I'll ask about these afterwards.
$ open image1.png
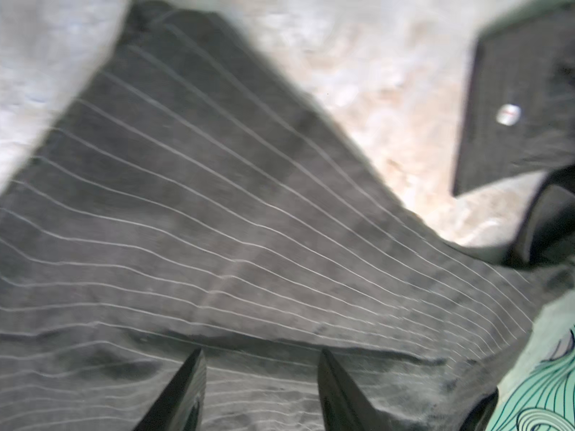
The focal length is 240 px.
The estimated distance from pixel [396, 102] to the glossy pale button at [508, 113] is 110 mm.
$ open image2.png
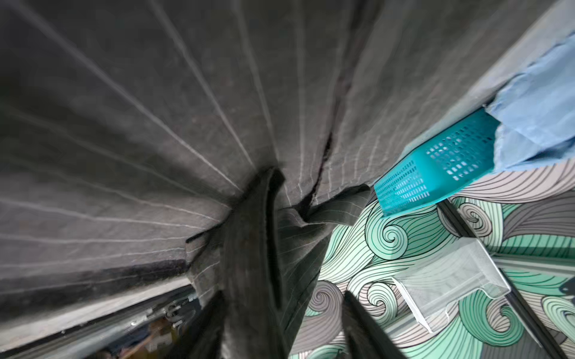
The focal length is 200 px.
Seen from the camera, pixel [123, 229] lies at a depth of 75 mm.
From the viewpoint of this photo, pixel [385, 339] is 65 mm away.
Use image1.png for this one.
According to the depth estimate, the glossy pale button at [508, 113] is 199 mm from the camera.
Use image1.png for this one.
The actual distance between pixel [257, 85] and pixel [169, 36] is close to 38 mm.
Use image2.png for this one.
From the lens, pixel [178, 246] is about 123 mm away.
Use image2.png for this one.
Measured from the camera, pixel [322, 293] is 729 mm away.
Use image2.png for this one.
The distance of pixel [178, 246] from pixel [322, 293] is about 722 mm.
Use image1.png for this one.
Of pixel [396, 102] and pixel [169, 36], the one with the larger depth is pixel [396, 102].
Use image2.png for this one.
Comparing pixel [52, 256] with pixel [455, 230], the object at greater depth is pixel [455, 230].
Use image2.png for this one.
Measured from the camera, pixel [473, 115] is 418 mm away.
